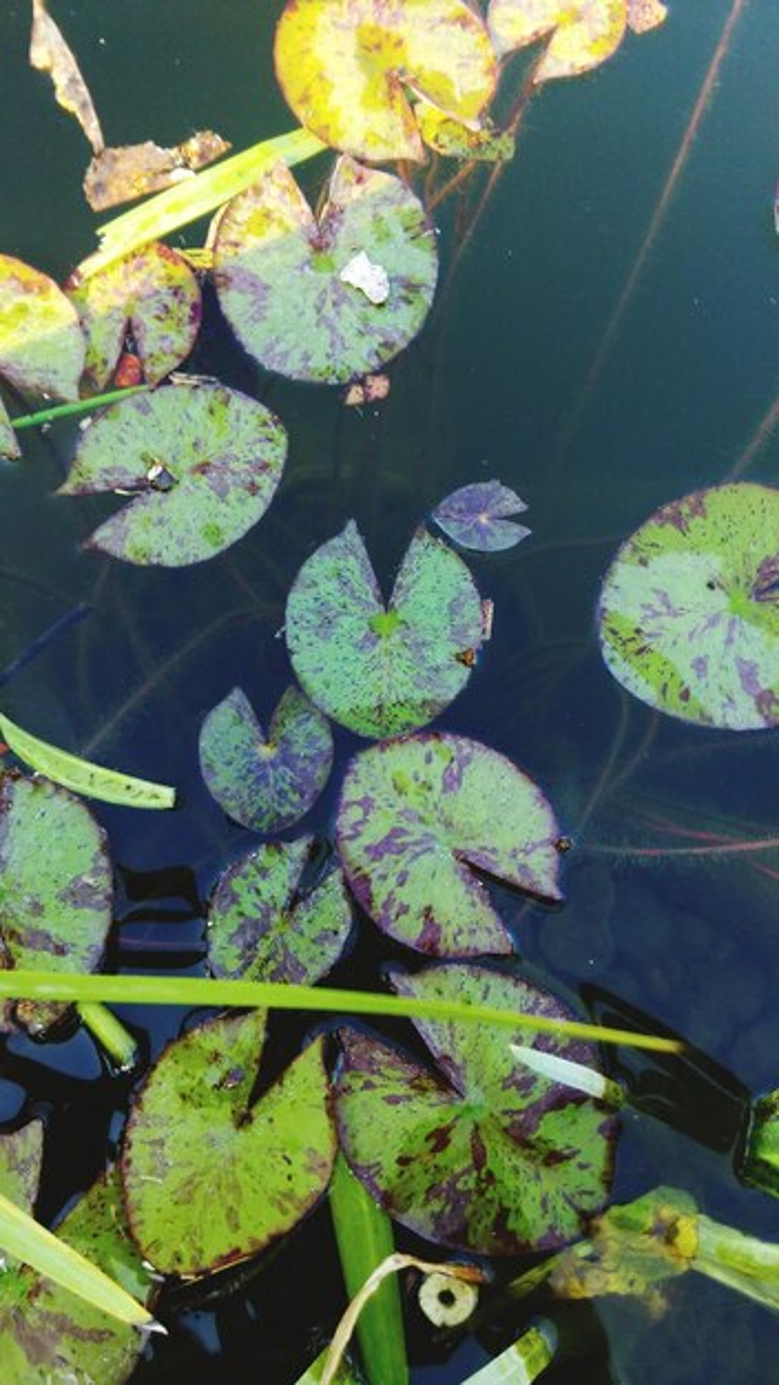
Q: would the green grass blade located at column 195, row 198 be more than 1.2 cm across
A: Yes.
Q: What distance is the green grass blade located at column 195, row 198 from the camera at?
A: 82.0 cm.
